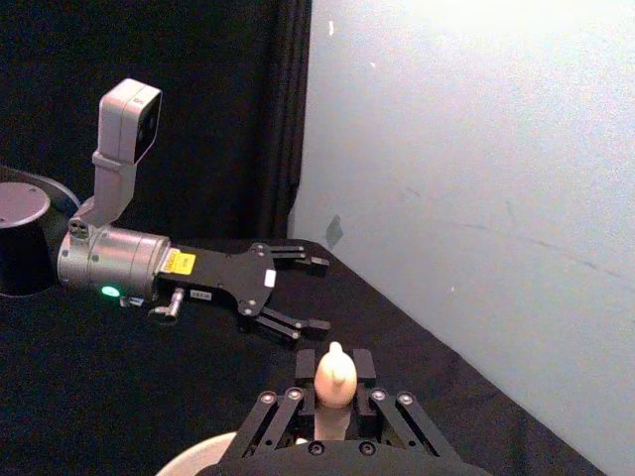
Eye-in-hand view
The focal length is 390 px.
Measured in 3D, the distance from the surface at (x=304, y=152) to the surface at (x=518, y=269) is 62.4 cm.
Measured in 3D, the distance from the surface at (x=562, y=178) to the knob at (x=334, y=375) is 36.7 cm.
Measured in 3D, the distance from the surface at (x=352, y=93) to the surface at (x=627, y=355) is 58.9 cm.
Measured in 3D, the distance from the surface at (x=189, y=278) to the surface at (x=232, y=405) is 14.4 cm.
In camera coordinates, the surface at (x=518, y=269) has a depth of 43.9 cm.
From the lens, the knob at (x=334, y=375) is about 13.8 cm away.
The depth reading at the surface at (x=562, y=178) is 39.2 cm.
